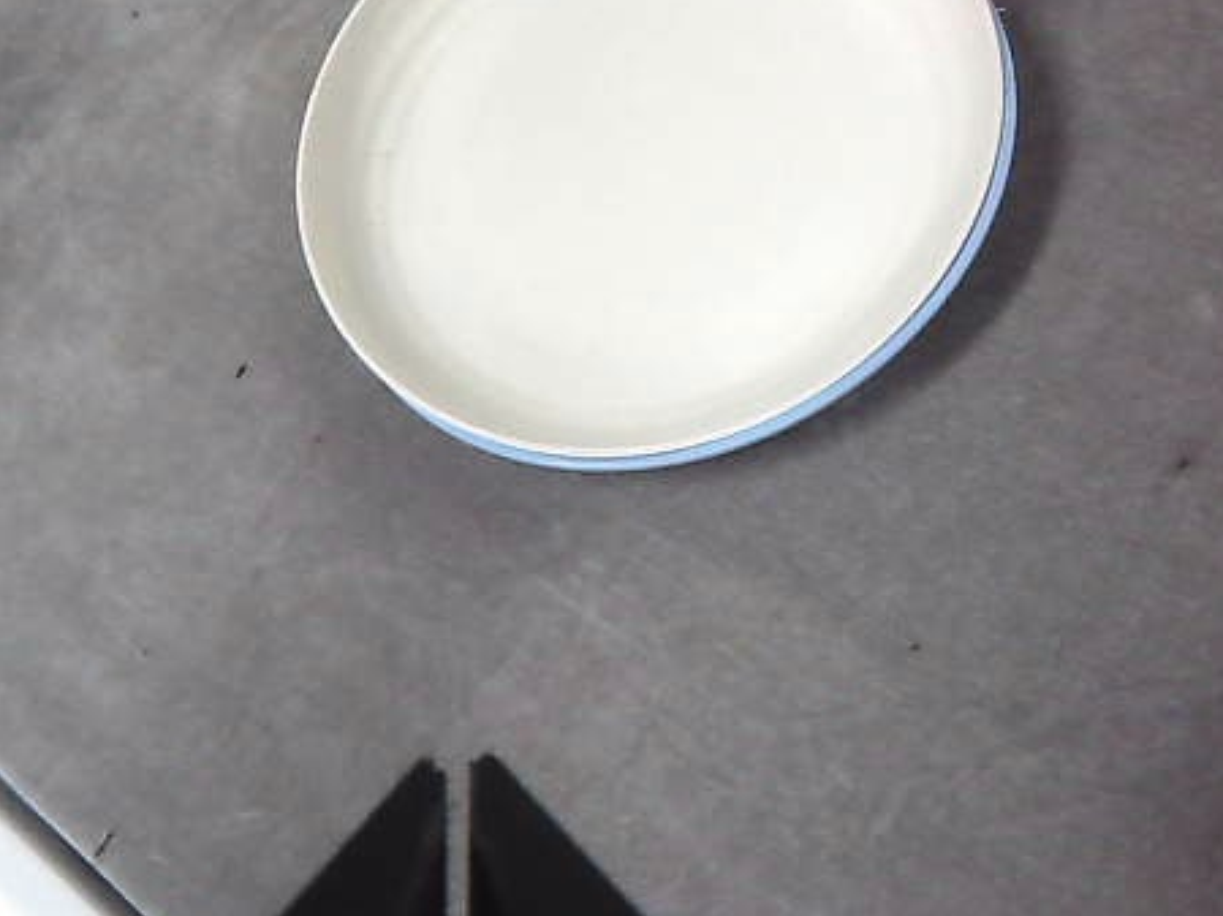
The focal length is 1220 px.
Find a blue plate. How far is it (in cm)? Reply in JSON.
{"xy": [996, 183], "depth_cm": 31.0}
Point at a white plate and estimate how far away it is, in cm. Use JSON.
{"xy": [656, 142], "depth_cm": 37.9}
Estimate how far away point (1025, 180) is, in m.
0.337
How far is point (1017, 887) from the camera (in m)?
0.281
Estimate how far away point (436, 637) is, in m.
0.357
